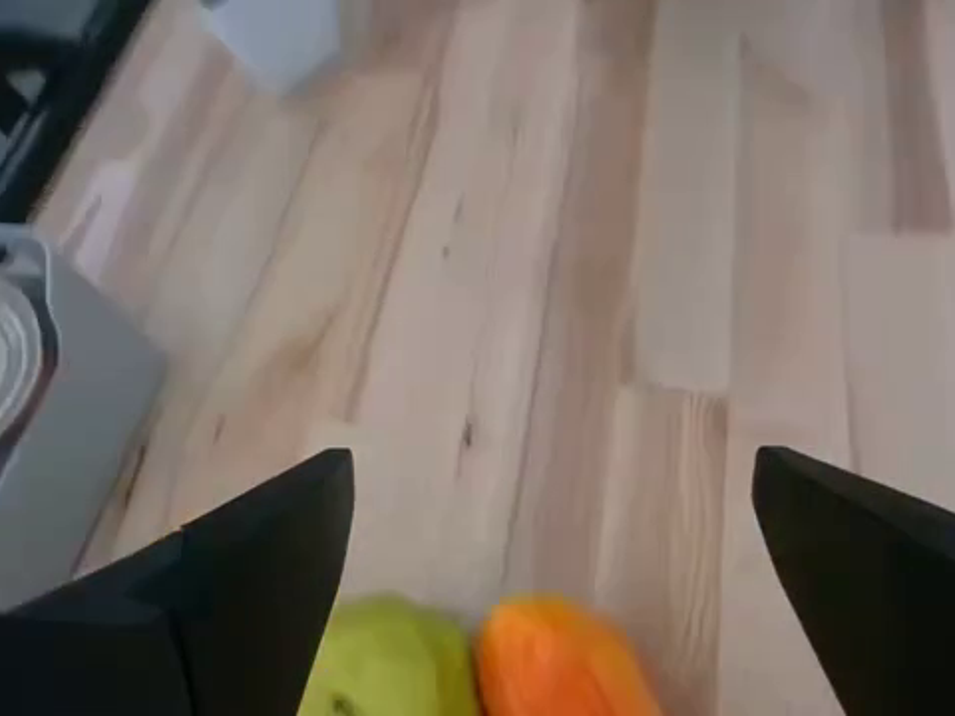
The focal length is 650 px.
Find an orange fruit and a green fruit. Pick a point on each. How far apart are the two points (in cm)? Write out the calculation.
Orange fruit: pixel (558, 657), depth ~ 18.7 cm
Green fruit: pixel (384, 657), depth ~ 18.3 cm
Gap in the image plane ~ 5.0 cm
Depth gap = 18.7 - 18.3 = 0.4 cm
Total distance = sqrt(gap in the image plane**2 + depth gap**2) = sqrt(5.0**2 + 0.4**2) = 5.0 cm
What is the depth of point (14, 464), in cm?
24.7
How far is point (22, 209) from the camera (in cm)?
39.2
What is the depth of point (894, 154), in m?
0.294
